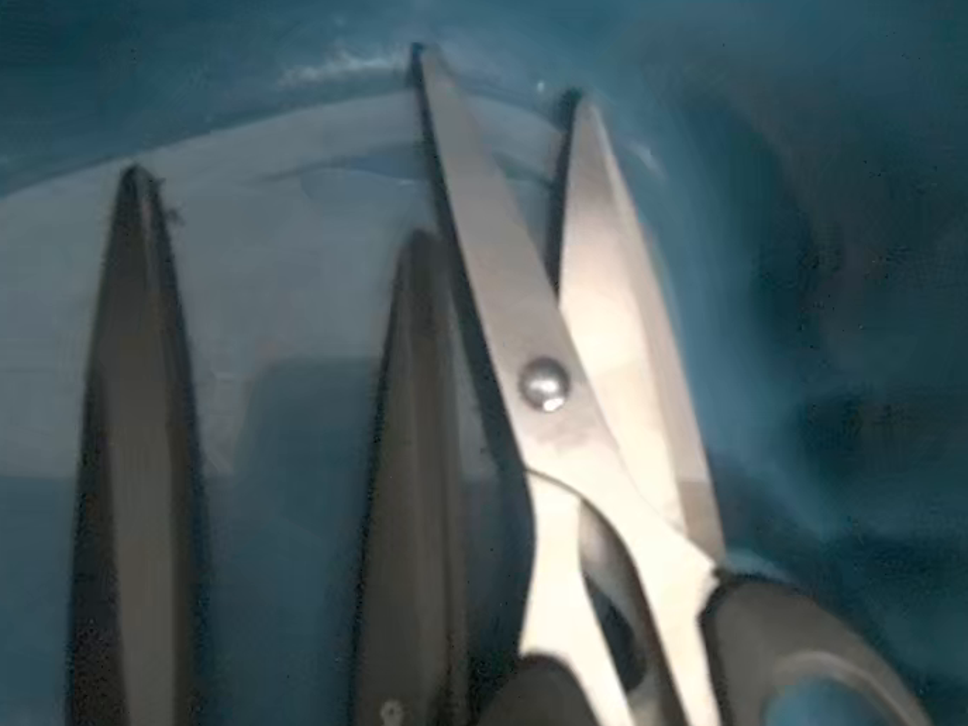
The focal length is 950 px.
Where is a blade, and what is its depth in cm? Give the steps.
Position in the image: (610, 293)
Edges: (566, 154), (682, 530)
Size in pixels = √((682 - 566)² + (530 - 154)²) = 393 px
Physical size ≈ 4.3 cm
Distance = focal length · physical size / size in pixels = 950 · 4.3 / 393 = 10.4 cm
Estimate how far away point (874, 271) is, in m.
0.096
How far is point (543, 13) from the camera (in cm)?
11.0
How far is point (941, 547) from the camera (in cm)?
10.0
